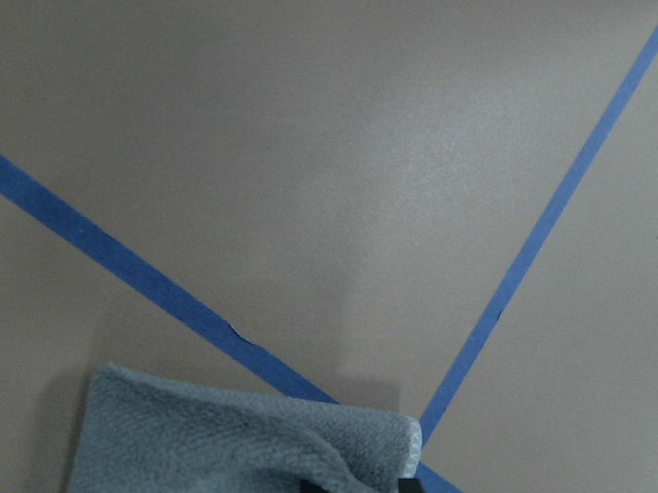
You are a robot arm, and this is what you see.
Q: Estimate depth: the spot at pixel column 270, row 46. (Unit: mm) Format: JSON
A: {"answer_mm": 190}
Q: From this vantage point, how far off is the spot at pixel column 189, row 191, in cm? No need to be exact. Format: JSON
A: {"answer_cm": 18}
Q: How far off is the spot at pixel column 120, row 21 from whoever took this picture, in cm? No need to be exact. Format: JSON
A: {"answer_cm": 17}
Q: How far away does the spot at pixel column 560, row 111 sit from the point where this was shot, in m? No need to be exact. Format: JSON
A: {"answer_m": 0.25}
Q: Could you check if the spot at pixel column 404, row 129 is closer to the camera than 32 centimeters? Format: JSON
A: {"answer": true}
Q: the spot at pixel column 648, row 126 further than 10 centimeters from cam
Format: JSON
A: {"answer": true}
